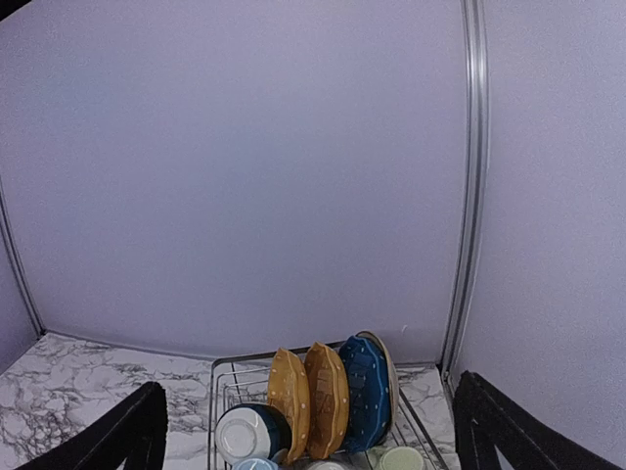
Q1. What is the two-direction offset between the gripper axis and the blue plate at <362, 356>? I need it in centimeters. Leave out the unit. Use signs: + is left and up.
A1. -9.0, -30.4

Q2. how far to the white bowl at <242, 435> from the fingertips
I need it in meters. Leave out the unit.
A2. 0.397

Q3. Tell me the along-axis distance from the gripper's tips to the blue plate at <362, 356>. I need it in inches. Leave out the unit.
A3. 11.9

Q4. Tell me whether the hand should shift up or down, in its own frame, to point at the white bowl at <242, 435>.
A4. down

